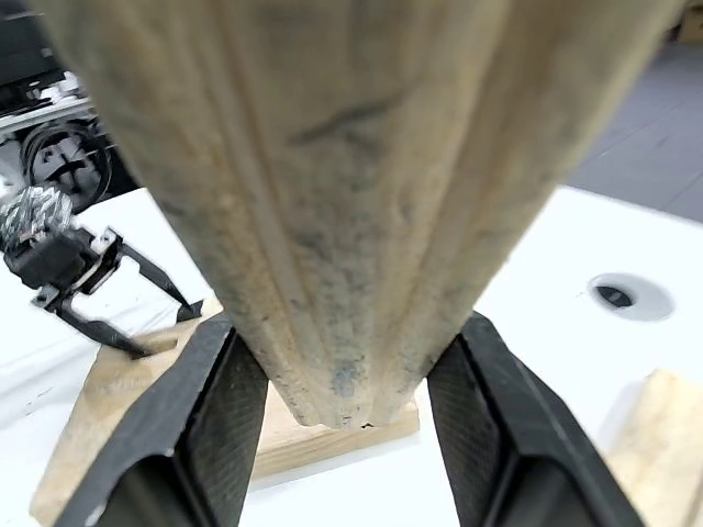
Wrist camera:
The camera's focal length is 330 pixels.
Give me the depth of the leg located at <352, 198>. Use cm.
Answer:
Roughly 4.3 cm.
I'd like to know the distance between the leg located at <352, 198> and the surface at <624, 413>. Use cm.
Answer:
Roughly 25.0 cm.
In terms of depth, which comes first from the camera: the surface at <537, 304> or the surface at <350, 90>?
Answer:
The surface at <350, 90>.
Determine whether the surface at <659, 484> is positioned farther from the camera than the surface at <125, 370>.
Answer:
No.
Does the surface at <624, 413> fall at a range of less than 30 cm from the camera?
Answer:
Yes.
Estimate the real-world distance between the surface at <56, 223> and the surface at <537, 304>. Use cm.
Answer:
Roughly 36.8 cm.
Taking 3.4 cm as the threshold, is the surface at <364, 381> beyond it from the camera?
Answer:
Yes.
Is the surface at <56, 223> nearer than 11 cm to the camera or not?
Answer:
No.
